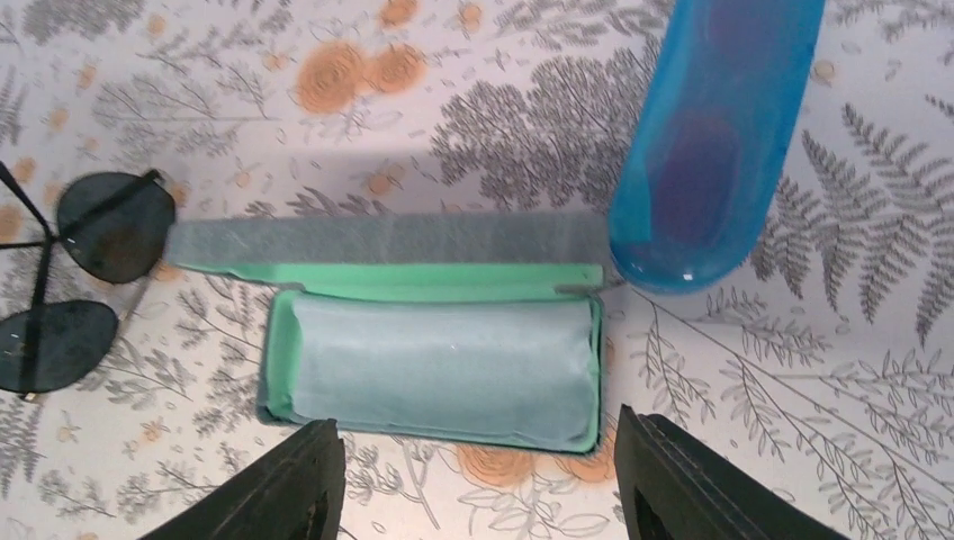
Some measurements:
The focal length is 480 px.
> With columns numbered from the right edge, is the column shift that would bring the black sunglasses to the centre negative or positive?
Negative
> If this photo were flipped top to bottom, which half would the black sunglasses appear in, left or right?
Left
